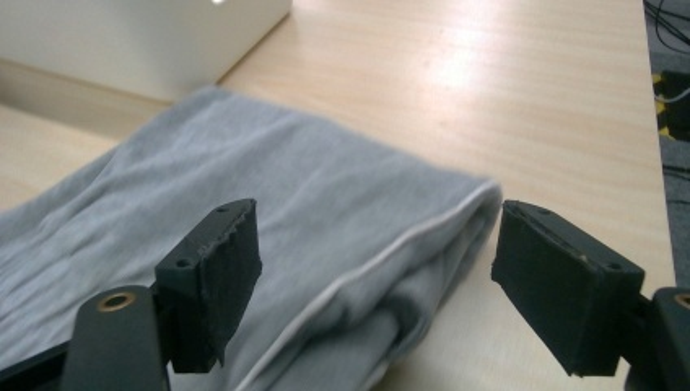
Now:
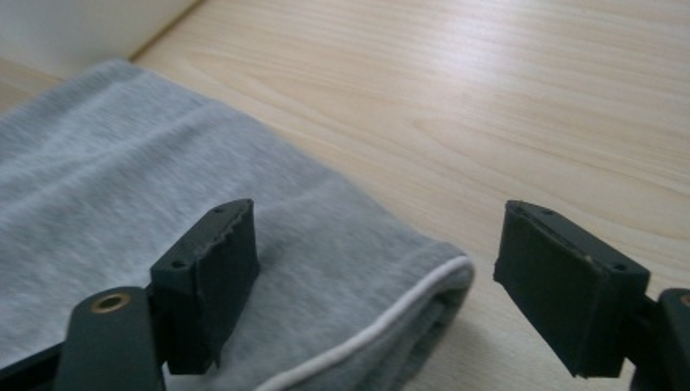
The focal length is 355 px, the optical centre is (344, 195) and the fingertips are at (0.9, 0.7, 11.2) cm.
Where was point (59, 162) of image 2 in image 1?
[187, 157]
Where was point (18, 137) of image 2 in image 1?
[154, 141]
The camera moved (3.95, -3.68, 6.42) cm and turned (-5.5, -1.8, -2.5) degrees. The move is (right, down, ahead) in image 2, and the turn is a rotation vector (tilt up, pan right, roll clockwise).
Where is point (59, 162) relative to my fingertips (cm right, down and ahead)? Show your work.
In image 1: (187, 157)
Lens distortion: small
With the camera's turn undone = (187, 157) rotated by (5.5, 1.8, 2.5) degrees = (200, 116)
Shift in x = 200 - 59 = 141 px
Pixels from centre = 200 - 344 = -144 px
Depth = (focal length × move right - pixels from centre × move ahead) / shift = (355 × 3.95 - (-144) × 6.42) / 141 = (1402.25 - (-924.48)) / 141 = 2326.73 / 141 = 16.5 cm
Right of the camera ≈ -13.4 cm
Down from the camera ≈ -1.6 cm
From the fingertips = (right, down, depth) - fingertips = (-13.4, -1.6, 16.5) - (0.9, 0.7, 11.2) = (-14.3, -2.3, 5.3) cm
Would the fingertips close on that exact spot? no
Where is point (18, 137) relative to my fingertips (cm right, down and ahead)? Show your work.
In image 1: (154, 141)
Lens distortion: small
With the camera's turn undone = (154, 141) rotated by (5.5, 1.8, 2.5) degrees = (168, 99)
Shift in x = 168 - 18 = 150 px
Pixels from centre = 168 - 344 = -176 px
Depth = (focal length × move right - pixels from centre × move ahead) / shift = (355 × 3.95 - (-176) × 6.42) / 150 = (1402.25 - (-1129.92)) / 150 = 2532.17 / 150 = 16.9 cm
Right of the camera ≈ -15.7 cm
Down from the camera ≈ -2.8 cm
From the fingertips = (right, down, depth) - fingertips = (-15.7, -2.8, 16.9) - (0.9, 0.7, 11.2) = (-16.6, -3.5, 5.7) cm
Would the fingertips close on that exact spot? no
